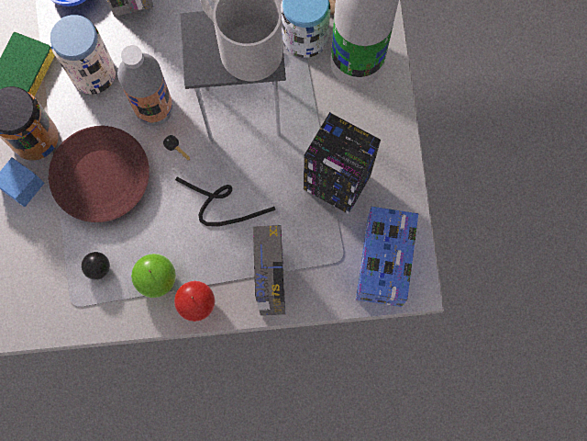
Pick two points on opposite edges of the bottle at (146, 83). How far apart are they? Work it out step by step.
True size ≈ 6.2 cm
Opposite edges: (124, 93), (163, 76)
Size in the image = √((163 - 124)² + (93 - 76)²) = 43 px
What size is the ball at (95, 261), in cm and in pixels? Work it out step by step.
True size ≈ 4.1 cm
Opposite edges: (95, 252), (95, 279)
Size in the image = 279 - 252 = 27 px
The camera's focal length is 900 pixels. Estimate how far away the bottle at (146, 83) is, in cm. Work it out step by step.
Distance = focal length · true size / size in the image = 900 · 6.2 / 43 = 129.8 cm
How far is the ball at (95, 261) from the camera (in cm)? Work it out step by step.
Distance = focal length · true size / size in the image = 900 · 4.1 / 27 = 136.7 cm
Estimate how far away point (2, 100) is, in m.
1.312
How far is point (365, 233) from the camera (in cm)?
138.4
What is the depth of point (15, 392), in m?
2.254
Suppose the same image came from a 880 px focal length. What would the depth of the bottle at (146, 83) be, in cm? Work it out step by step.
Distance = focal length · true size / size in the image = 880 · 6.2 / 43 = 126.9 cm
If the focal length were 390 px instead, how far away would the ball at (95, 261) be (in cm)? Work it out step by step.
Distance = focal length · true size / size in the image = 390 · 4.1 / 27 = 59.2 cm
